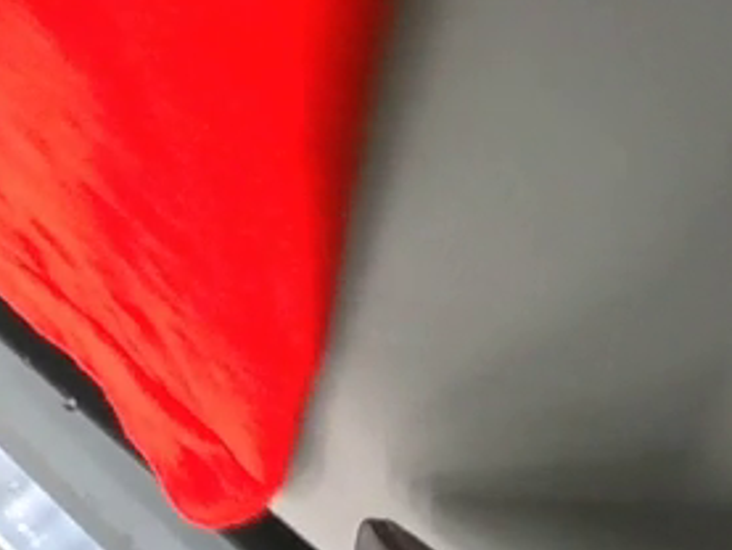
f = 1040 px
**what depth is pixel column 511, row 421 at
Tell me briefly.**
Estimated at 11.6 centimetres.

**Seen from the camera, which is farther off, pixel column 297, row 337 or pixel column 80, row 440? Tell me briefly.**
Pixel column 80, row 440, by depth.

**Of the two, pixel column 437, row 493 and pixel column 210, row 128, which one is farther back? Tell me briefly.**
Probably pixel column 437, row 493.

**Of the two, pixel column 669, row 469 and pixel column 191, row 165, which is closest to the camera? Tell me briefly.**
Pixel column 669, row 469 is closer.

